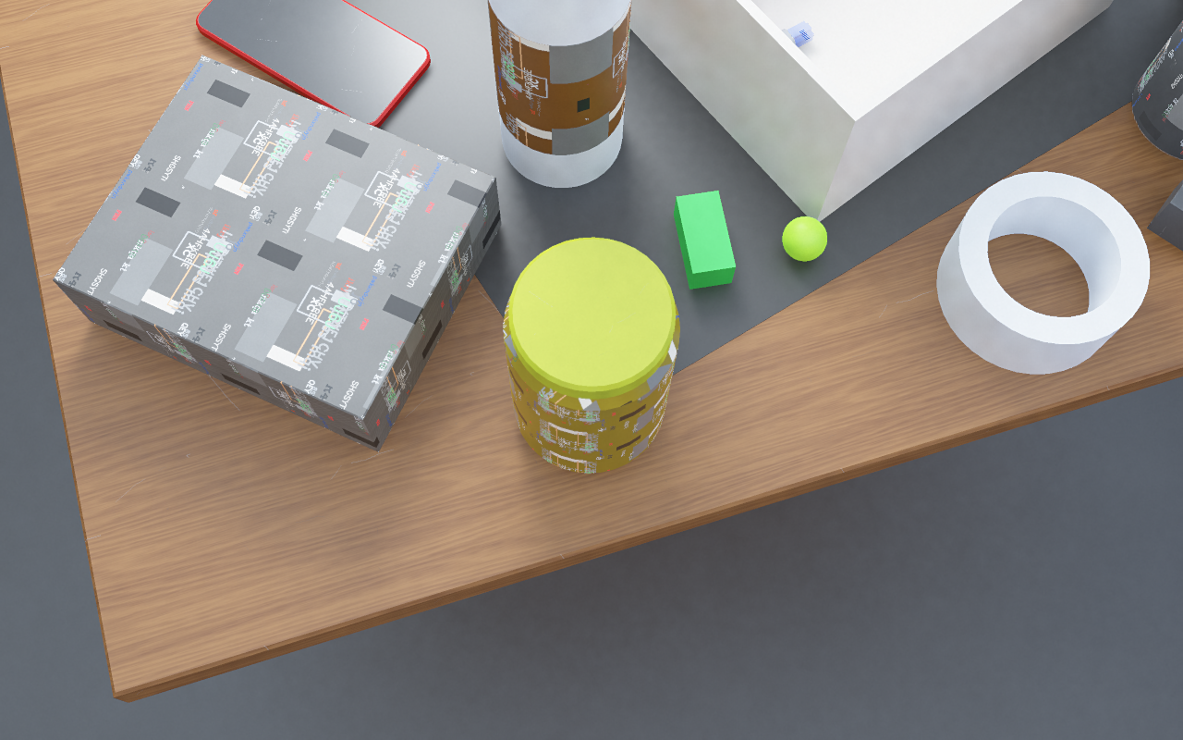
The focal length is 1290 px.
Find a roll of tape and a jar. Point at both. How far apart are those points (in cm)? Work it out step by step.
Roll of tape: pixel (1066, 226), depth ≈ 76.8 cm
Jar: pixel (591, 353), depth ≈ 61.3 cm
Offset in the image plane ≈ 29.4 cm
Depth offset = 76.8 - 61.3 = 15.5 cm
Straight-line distance = √(offset in the image plane² + depth offset²) = √(29.4² + 15.5²) = 33.2 cm
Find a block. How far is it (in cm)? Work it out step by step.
Pixel: (704, 240)
Opposite edges: (694, 194), (714, 285)
Size in pixels = √((714 - 694)² + (285 - 194)²) = 93 px
True size ≈ 5.6 cm
Distance = focal length · true size / size in pixels = 1290 · 5.6 / 93 = 77.7 cm
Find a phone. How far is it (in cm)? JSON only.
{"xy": [321, 51], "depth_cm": 81.9}
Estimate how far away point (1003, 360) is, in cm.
75.0
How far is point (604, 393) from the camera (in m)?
0.61
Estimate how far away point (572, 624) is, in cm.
134.8
